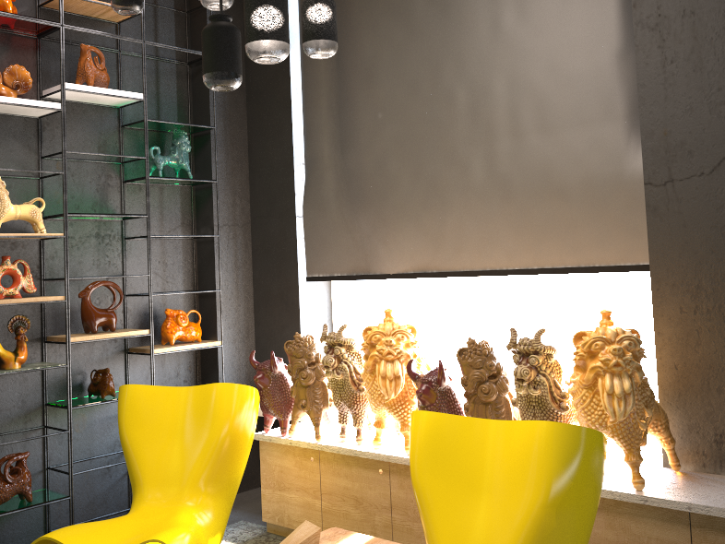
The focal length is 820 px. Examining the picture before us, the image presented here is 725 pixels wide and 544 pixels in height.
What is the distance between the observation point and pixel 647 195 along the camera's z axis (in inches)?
130

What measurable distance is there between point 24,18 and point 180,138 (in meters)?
1.14

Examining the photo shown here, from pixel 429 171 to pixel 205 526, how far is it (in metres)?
2.05

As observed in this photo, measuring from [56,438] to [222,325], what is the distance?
1.11 m

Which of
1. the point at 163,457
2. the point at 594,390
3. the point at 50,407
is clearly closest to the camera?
the point at 594,390

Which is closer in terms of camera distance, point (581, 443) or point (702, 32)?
point (581, 443)

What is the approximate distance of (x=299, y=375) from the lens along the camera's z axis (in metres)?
4.08

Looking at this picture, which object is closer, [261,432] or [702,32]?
[702,32]

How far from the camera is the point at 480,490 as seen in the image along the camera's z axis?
261 centimetres

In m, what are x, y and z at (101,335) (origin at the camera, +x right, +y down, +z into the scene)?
(-1.41, 0.34, 4.47)

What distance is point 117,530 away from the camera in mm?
3355

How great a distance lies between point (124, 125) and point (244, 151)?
2.66 feet

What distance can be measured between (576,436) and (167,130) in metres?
3.49

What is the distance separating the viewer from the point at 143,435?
3713mm

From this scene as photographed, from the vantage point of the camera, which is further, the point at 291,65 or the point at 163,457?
the point at 291,65

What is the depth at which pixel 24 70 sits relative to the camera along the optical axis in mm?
4286

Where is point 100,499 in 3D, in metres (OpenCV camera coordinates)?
(-1.48, 1.27, 4.73)

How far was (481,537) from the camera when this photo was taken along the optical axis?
8.37 feet

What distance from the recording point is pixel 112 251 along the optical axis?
4807 mm

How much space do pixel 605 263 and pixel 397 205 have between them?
4.08 feet

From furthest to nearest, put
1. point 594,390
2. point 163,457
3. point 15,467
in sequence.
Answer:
point 15,467, point 163,457, point 594,390

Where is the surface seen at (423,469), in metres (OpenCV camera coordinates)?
(0.20, 0.64, 2.69)

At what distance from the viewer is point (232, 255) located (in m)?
5.23
